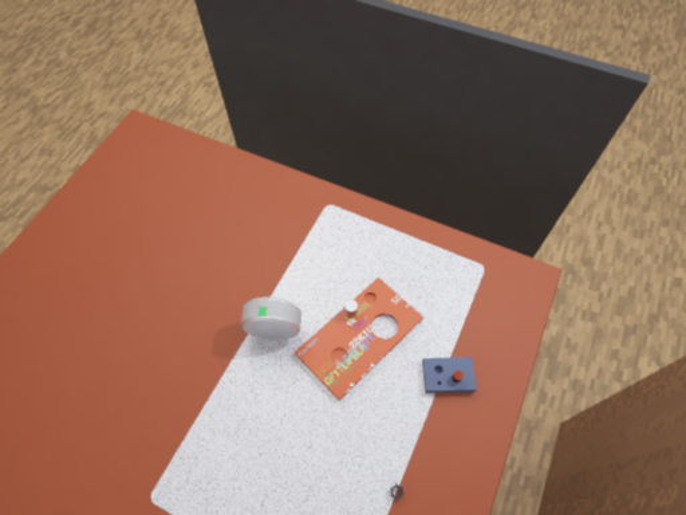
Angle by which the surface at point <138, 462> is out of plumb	90°
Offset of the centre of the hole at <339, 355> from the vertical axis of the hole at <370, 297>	104 mm
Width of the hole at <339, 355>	25 mm
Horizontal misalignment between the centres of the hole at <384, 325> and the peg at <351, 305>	54 mm
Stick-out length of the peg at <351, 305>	27 mm
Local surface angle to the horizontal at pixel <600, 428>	90°
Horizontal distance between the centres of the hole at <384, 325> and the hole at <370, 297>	50 mm
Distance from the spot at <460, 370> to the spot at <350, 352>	158 mm
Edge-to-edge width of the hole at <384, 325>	40 mm
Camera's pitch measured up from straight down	29°
